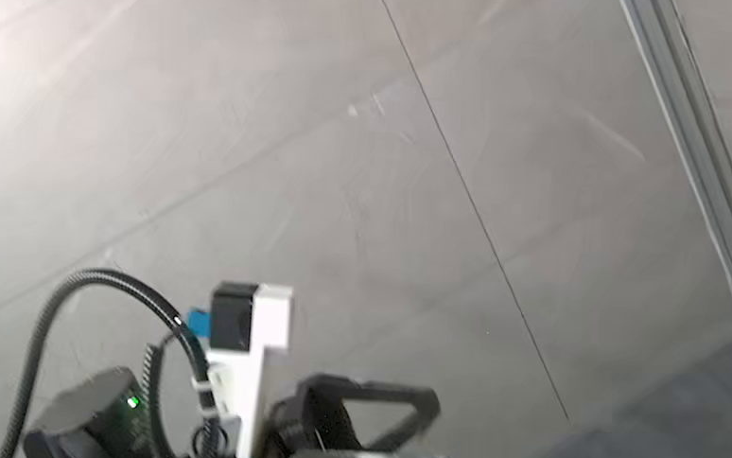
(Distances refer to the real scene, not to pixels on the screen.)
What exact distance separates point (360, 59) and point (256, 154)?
0.16 metres

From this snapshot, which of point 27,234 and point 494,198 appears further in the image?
point 494,198

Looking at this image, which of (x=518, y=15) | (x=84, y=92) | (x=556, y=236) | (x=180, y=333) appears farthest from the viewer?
(x=556, y=236)

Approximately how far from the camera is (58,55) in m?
0.65

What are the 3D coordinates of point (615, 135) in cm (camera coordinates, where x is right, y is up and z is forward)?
(30.2, 11.3, 83.5)

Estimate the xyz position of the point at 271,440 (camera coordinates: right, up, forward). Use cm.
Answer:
(-5.7, -11.2, 37.6)

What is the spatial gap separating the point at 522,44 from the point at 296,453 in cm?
58.6

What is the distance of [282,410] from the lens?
39.9 cm

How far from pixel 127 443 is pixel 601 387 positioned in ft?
2.27

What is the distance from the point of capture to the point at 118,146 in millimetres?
686

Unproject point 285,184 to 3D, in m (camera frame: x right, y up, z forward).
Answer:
(-0.101, 0.050, 0.745)

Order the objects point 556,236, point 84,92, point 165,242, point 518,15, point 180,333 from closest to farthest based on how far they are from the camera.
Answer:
point 180,333, point 84,92, point 165,242, point 518,15, point 556,236

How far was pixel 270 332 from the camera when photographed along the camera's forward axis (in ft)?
1.17

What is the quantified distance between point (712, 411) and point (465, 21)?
47.6cm

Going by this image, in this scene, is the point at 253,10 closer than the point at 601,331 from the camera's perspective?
Yes

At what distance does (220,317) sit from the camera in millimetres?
355

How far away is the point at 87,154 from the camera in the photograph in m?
0.68

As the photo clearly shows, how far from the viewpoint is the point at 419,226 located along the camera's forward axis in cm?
79.7

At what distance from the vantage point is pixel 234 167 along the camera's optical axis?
725 millimetres

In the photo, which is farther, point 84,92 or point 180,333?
point 84,92

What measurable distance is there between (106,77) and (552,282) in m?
0.59

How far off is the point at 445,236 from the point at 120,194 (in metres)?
0.39

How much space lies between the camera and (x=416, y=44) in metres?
0.75
